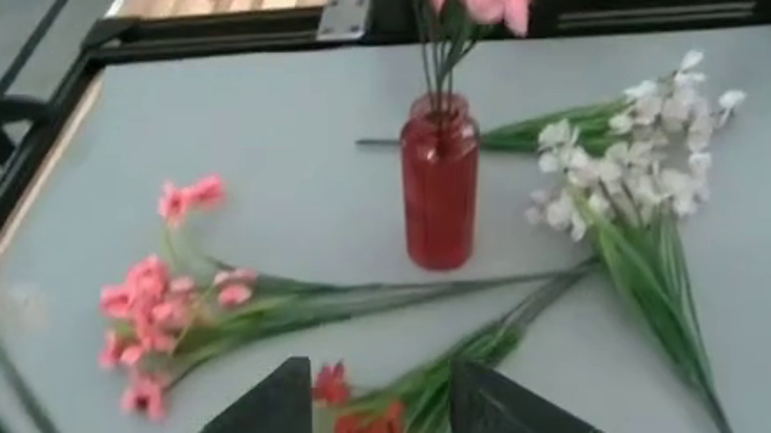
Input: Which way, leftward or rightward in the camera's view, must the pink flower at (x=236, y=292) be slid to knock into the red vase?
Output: Rightward
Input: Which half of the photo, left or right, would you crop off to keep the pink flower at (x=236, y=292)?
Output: Right
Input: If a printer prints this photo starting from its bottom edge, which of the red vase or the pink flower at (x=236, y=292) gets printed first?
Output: The pink flower
